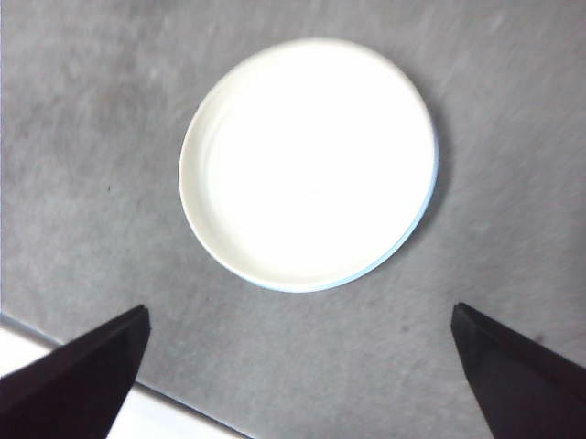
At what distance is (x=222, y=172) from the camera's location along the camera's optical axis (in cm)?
36.2

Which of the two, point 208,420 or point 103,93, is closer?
point 208,420

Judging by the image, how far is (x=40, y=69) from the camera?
1.660 ft

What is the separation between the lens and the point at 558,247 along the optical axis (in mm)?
269

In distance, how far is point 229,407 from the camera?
312 mm

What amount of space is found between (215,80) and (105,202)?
163 millimetres

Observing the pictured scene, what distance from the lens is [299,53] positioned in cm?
35.1

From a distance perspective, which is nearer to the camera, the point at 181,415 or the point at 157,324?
the point at 181,415

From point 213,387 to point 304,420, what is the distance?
7.6 cm

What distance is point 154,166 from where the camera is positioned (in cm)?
40.2

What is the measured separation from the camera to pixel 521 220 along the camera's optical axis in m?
0.282

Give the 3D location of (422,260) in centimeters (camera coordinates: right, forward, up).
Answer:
(8.8, 29.6, -3.0)

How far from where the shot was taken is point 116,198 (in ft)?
1.335

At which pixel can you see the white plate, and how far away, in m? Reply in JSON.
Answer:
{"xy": [307, 160], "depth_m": 0.348}

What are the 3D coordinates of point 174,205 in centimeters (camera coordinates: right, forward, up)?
(-11.7, 38.2, 1.2)

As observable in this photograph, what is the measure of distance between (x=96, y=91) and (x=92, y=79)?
0.87 inches

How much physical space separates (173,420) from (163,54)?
356 millimetres
